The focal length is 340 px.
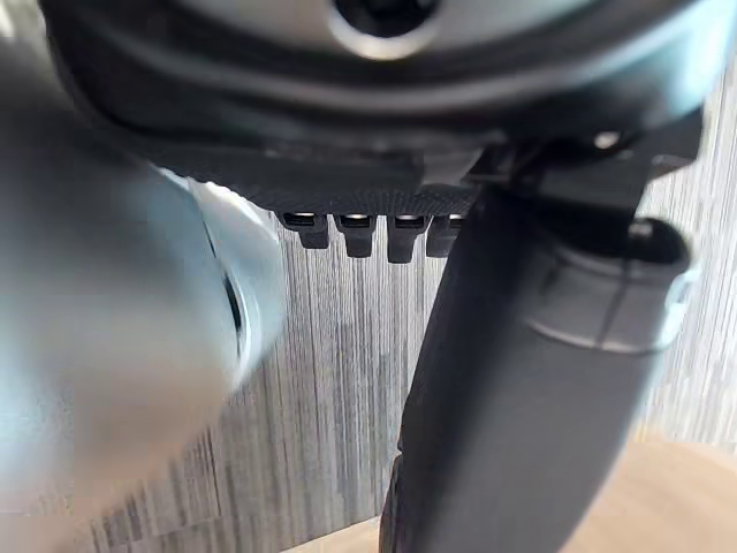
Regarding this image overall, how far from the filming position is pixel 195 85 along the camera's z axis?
4.3 centimetres

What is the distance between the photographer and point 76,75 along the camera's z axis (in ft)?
0.143

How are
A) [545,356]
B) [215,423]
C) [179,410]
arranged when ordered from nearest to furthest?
1. [545,356]
2. [179,410]
3. [215,423]

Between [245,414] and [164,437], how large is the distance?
1.853 feet

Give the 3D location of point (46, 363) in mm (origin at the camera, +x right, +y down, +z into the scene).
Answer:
(-63, 13, 63)

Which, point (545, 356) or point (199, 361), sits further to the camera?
point (199, 361)

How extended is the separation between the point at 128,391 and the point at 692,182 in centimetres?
129.7

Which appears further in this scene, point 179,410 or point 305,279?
point 305,279

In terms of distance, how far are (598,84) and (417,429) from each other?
57mm

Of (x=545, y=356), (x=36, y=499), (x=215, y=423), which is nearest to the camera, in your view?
(x=545, y=356)

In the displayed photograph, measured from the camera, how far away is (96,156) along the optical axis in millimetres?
74

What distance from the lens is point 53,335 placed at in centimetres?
6.4

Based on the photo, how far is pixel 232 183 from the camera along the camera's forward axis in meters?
0.068

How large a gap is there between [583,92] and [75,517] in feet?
0.420

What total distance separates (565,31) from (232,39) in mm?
37

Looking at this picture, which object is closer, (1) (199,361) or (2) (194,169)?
(2) (194,169)

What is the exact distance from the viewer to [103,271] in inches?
2.86

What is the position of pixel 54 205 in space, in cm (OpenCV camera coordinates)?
(-6.4, -1.7, 6.6)

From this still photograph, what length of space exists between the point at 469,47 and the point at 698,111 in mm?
30

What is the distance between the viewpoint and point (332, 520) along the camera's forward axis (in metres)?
0.717

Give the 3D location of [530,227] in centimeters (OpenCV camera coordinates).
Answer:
(1.9, -0.9, 4.5)

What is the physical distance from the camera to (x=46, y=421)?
6.5 cm

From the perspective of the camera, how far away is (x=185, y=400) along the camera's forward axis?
98mm
